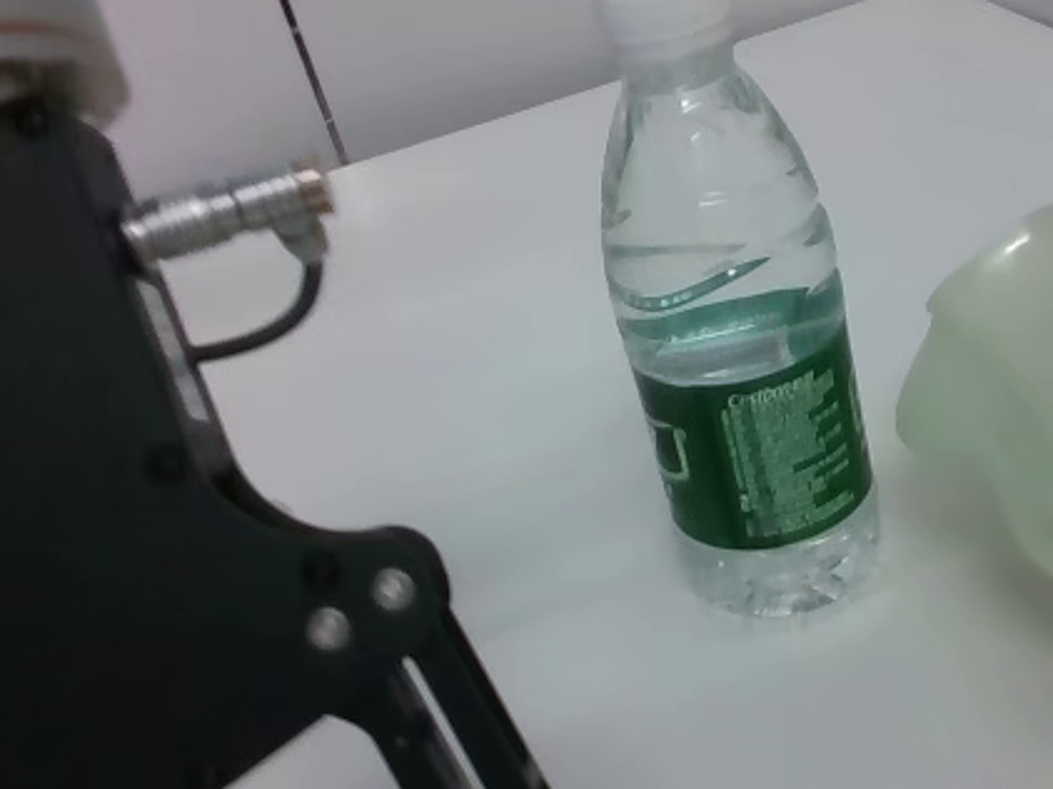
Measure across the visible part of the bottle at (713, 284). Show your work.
Real span ~ 5.8 cm
Endpoints: (616, 309), (836, 254)
Apparent span = sqrt((836 - 616)**2 + (309 - 254)**2) = 227 px
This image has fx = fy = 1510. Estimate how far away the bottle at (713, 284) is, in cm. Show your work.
Distance = focal length * real span / apparent span = 1510 * 5.8 / 227 = 38.6 cm
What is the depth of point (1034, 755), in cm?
36.9
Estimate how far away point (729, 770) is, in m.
0.383
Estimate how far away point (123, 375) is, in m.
0.176
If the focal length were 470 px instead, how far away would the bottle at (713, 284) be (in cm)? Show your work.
Distance = focal length * real span / apparent span = 470 * 5.8 / 227 = 12.0 cm
